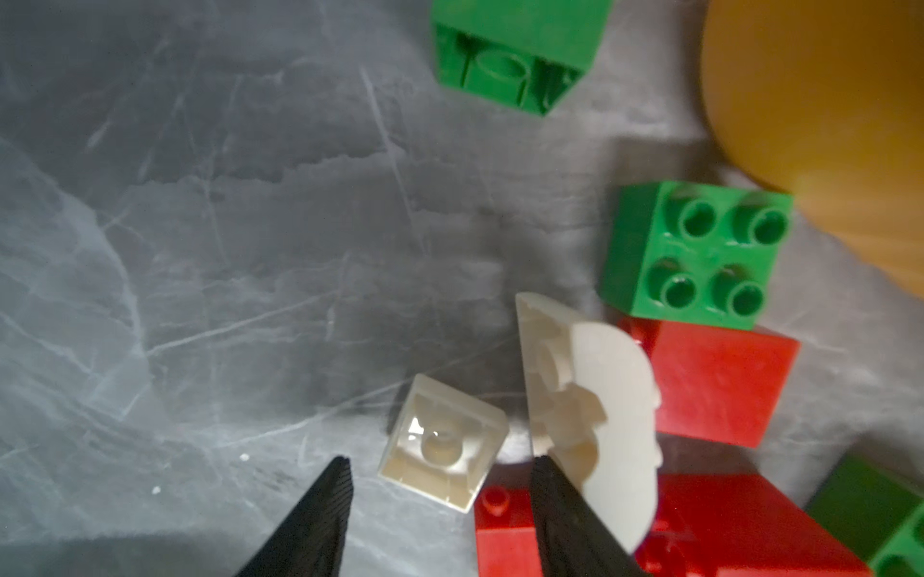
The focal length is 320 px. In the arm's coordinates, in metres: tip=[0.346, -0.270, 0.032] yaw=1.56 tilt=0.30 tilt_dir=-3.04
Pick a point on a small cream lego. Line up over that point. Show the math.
Small cream lego: at (443, 439)
Going straight down, the gripper lands at: (444, 452)
Error right in the picture ≈ 0.000 m
Error up in the picture ≈ 0.003 m
Picture right, in the arm's axes = (cos(yaw), sin(yaw)) = (cos(1.56), sin(1.56)) = (0.011, 1.000)
Picture up, in the arm's axes = (-sin(yaw), cos(yaw)) = (-1.000, 0.011)
Move = error right × picture right + error up × picture up = 0.000 × (0.011, 1.000) + 0.003 × (-1.000, 0.011) = (-0.003, 0.000) m
Target = tip + move = (0.346, -0.270) + (-0.003, 0.000) = (0.343, -0.270) m
Distance to move = √((-0.003)² + 0.000²) = 0.003 m
Lined up to begin with (within 0.02 m)? 0.003 < 0.02, so yes
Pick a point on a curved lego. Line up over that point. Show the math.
Curved lego: at (615, 424)
Going straight down, the gripper lands at: (444, 452)
Error right in the picture ≈ 0.040 m
Error up in the picture ≈ 0.025 m
Picture right, in the arm's axes = (cos(yaw), sin(yaw)) = (cos(1.56), sin(1.56)) = (0.011, 1.000)
Picture up, in the arm's axes = (-sin(yaw), cos(yaw)) = (-1.000, 0.011)
Move = error right × picture right + error up × picture up = 0.040 × (0.011, 1.000) + 0.025 × (-1.000, 0.011) = (-0.025, 0.040) m
Target = tip + move = (0.346, -0.270) + (-0.025, 0.040) = (0.321, -0.230) m
Distance to move = √((-0.025)² + 0.040²) = 0.047 m
Lined up to begin with (within 0.02 m)? 0.047 ≥ 0.02, so no
